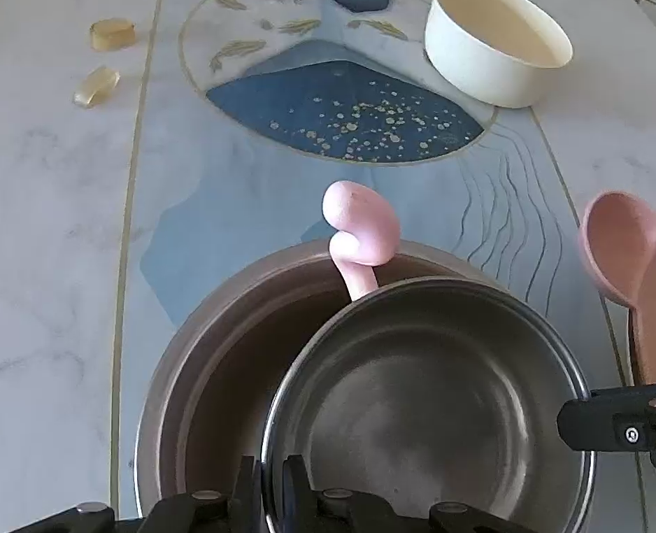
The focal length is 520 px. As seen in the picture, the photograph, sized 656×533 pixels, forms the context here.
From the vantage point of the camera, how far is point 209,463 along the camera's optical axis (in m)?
0.182

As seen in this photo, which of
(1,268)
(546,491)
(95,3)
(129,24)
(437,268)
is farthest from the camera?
(95,3)

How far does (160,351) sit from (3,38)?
0.318 metres

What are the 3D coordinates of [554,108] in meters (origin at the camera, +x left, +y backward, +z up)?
(-0.190, -0.397, 0.137)

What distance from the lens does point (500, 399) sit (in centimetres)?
18.6

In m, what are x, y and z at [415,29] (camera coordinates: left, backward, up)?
(-0.078, -0.414, 0.205)

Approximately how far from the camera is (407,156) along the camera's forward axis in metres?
0.335

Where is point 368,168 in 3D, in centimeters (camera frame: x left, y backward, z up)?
(-2.6, -32.4, 6.1)

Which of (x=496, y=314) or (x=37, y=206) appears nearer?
(x=496, y=314)

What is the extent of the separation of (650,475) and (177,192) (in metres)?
0.330

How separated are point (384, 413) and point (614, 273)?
169 mm

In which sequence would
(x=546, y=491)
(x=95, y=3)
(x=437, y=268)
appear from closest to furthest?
1. (x=546, y=491)
2. (x=437, y=268)
3. (x=95, y=3)

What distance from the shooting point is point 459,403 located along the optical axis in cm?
18.7

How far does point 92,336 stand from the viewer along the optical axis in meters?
0.243

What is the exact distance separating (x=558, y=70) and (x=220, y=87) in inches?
9.39

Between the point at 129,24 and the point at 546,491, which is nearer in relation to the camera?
the point at 546,491

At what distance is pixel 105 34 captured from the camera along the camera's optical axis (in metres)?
0.337

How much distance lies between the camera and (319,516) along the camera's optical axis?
0.327ft

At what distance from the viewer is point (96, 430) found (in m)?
0.221

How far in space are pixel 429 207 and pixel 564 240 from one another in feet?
0.321

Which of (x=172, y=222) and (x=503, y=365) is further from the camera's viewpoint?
(x=172, y=222)

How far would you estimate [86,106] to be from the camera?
12.43 inches

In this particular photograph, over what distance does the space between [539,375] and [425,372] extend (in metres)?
0.043
